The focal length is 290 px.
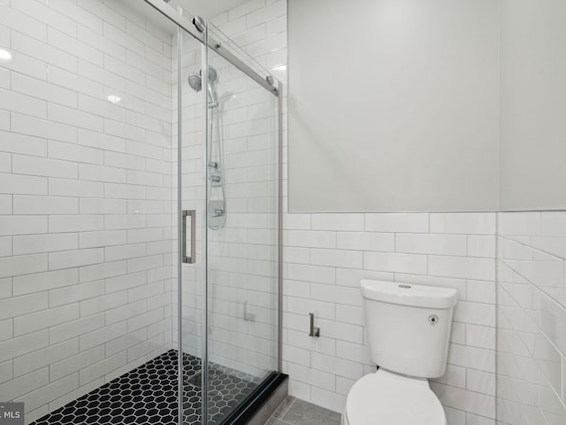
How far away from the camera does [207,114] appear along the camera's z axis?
4.18 feet

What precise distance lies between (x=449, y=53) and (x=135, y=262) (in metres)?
2.33

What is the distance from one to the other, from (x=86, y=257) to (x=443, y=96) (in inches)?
88.9

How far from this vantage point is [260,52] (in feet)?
6.29

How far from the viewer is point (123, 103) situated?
6.71 feet

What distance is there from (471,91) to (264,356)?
1.79 metres

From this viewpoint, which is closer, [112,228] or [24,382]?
[24,382]

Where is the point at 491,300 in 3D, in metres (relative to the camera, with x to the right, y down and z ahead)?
(0.97, 0.41, 1.37)

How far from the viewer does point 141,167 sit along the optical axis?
7.11ft

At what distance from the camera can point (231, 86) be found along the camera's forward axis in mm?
1458

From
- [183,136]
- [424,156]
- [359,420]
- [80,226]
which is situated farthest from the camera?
[80,226]

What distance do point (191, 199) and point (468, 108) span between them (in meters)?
1.36

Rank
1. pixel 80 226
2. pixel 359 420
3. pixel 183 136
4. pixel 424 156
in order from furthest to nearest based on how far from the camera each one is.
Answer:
pixel 80 226
pixel 424 156
pixel 183 136
pixel 359 420

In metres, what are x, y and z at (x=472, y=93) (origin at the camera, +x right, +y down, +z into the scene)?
(0.90, -0.57, 1.39)

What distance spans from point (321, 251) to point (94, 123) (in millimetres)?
1696

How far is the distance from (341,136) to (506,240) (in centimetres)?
92

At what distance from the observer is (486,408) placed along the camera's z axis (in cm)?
139

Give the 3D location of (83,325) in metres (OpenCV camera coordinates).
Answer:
(-1.27, 0.72, 1.78)

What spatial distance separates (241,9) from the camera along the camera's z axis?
198 cm

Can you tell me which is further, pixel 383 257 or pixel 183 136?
pixel 383 257

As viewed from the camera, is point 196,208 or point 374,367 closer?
point 196,208

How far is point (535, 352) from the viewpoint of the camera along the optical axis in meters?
0.80

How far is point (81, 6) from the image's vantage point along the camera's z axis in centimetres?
178
